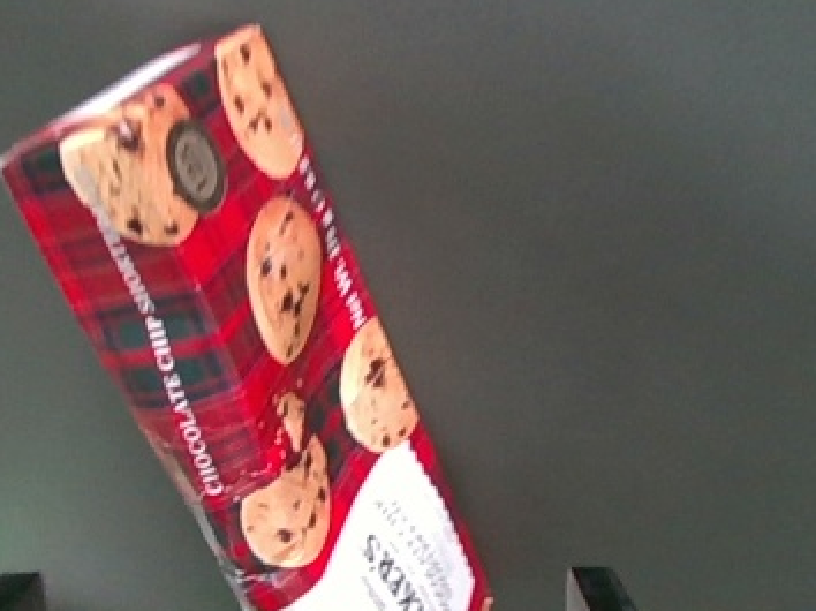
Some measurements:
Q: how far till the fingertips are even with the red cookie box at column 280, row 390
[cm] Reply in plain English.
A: I'd say 9.2 cm.
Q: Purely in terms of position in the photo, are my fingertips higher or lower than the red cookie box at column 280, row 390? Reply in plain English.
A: In the photo, the fingertips appear lower than the red cookie box at column 280, row 390.
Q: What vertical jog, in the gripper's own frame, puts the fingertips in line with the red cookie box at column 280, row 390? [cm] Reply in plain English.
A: Should be 0.8 cm up.
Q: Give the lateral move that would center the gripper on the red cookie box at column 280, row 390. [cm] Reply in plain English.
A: I'd say 1.2 cm left.
